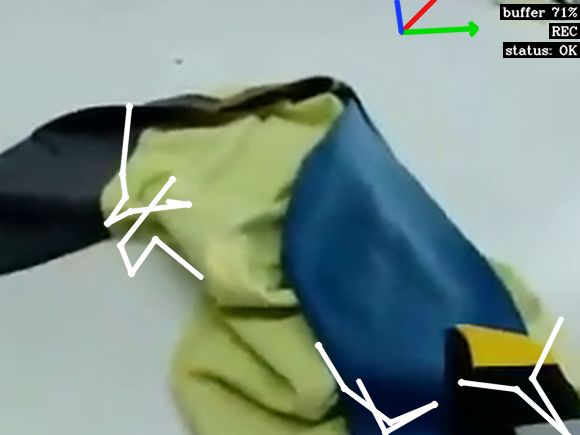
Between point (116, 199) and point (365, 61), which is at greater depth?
point (365, 61)
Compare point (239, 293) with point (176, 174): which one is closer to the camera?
point (239, 293)
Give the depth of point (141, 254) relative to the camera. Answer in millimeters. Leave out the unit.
248
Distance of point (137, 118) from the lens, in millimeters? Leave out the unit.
329
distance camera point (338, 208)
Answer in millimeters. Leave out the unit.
258
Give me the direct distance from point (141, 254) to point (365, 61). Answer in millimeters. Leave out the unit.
407
